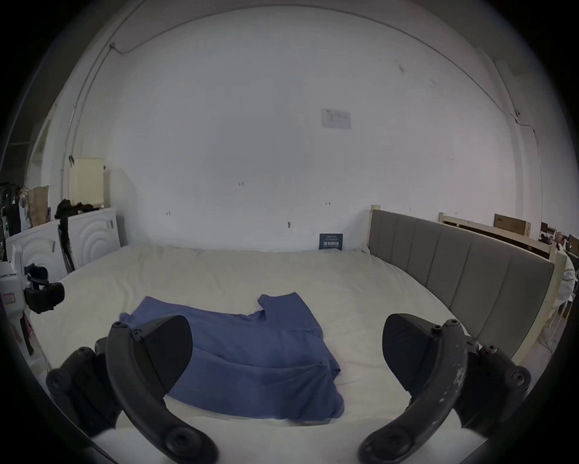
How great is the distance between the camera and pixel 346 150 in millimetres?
1095

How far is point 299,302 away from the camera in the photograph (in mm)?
566

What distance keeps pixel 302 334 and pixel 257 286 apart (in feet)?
1.049

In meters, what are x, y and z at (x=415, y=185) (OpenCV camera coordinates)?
(1.055, -0.391, 1.155)

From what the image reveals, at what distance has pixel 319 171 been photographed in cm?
112.5

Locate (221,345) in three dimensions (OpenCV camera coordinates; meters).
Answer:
(-0.176, 0.293, 0.359)

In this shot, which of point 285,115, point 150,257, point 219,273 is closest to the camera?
point 219,273

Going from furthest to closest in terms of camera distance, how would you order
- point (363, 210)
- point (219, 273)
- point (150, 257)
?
point (363, 210) > point (150, 257) > point (219, 273)

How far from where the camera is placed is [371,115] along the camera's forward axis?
1.032 metres

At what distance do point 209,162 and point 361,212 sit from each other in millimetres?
1170

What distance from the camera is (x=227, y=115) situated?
100.8 cm

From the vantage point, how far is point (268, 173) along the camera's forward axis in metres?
1.118

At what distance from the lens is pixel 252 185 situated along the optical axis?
44.55 inches

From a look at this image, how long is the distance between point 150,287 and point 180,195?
2.620ft

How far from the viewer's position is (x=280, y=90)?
976mm

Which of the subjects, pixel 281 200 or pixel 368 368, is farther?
pixel 281 200

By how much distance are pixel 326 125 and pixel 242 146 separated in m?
0.614

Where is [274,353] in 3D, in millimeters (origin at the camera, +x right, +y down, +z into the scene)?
(-36, 297, 355)

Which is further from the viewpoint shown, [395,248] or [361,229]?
[361,229]

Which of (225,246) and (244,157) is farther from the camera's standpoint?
(225,246)

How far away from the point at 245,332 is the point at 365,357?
0.326 m

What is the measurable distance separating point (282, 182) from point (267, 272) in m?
0.625

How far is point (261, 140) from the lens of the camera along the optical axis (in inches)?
41.96
